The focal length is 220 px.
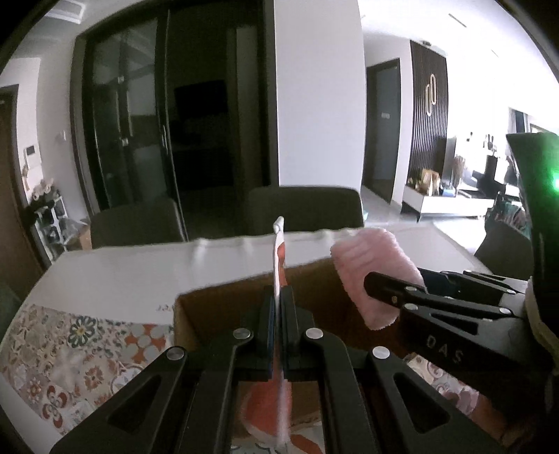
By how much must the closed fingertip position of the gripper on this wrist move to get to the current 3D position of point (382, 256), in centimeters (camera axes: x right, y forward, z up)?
(8.3, 2.3, 2.0)

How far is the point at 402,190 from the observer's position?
2410 mm

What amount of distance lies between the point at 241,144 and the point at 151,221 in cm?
100.8

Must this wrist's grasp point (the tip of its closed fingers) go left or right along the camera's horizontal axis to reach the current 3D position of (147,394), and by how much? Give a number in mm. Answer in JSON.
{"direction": "left", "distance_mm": 42}

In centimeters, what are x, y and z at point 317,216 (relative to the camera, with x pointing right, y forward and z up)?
(12.2, 63.5, 6.4)

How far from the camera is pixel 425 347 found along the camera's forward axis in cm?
6.5

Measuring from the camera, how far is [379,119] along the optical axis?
2.747 m

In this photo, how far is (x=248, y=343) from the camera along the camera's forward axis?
76 millimetres

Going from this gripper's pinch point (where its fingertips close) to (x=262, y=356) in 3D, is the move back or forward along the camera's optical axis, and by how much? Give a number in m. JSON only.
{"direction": "back", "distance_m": 0.059}

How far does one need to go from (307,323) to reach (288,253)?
446 mm

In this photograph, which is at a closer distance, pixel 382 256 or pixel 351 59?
pixel 382 256

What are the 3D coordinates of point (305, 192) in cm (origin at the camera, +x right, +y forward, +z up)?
(8.6, 63.1, 13.4)

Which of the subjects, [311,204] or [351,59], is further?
[351,59]

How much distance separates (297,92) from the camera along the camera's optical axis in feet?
3.564

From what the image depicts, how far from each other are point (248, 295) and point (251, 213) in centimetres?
41.5

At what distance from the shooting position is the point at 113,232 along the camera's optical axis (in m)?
0.573

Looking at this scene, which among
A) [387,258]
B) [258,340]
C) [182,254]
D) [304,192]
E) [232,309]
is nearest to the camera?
[258,340]

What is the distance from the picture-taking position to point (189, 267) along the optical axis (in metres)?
0.491

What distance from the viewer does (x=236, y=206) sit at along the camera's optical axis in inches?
64.04

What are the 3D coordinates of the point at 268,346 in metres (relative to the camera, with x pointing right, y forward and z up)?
(-0.003, 0.075, -0.042)

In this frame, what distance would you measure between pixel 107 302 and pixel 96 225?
1.190 ft

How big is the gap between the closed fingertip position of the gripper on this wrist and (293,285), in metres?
0.125

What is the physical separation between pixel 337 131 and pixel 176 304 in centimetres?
138.5

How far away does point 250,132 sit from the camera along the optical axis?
1.346m

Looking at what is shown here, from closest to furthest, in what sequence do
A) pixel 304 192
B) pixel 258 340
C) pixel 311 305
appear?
pixel 258 340 → pixel 311 305 → pixel 304 192

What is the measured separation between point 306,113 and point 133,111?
3.982ft

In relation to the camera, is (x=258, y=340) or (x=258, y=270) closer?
(x=258, y=340)
